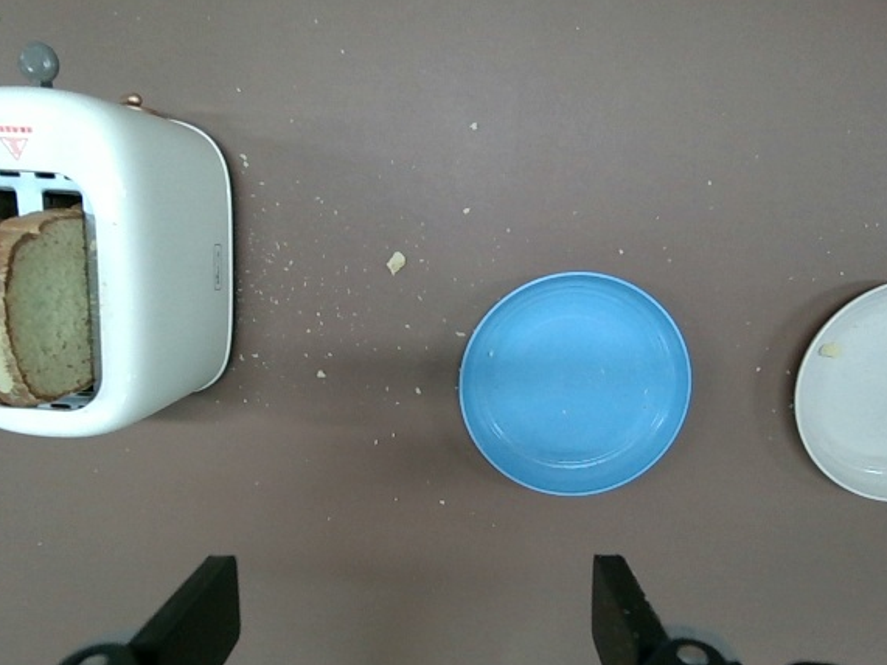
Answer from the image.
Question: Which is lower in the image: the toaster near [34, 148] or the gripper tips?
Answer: the gripper tips

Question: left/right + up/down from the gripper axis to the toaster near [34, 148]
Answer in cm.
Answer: left by 24.3cm, up by 16.0cm

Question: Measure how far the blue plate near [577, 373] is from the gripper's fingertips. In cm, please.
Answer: around 38.8cm

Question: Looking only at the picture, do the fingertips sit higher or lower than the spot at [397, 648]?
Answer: higher

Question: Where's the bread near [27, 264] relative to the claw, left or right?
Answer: left

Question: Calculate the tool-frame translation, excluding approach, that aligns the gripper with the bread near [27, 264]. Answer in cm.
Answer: left by 22.1cm, up by 8.9cm

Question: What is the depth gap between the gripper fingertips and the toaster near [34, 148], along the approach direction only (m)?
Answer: around 0.210m

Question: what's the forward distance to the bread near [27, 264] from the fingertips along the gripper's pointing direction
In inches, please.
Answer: around 6.5in

